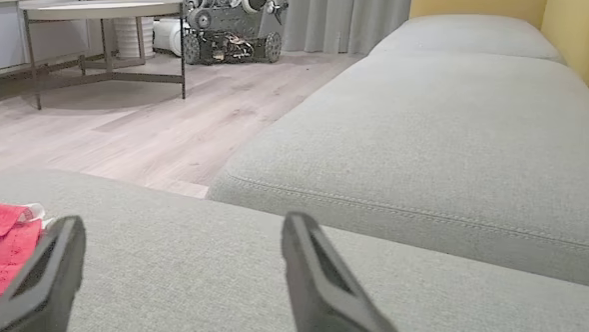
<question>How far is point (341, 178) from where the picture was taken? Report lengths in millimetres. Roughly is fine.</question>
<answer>647 mm.</answer>
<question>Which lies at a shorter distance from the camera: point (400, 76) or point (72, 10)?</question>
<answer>Point (400, 76).</answer>
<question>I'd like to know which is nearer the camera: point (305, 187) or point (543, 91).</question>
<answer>Point (305, 187).</answer>
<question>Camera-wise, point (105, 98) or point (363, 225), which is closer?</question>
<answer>Point (363, 225).</answer>
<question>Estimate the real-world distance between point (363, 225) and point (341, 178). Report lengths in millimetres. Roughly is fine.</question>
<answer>69 mm.</answer>
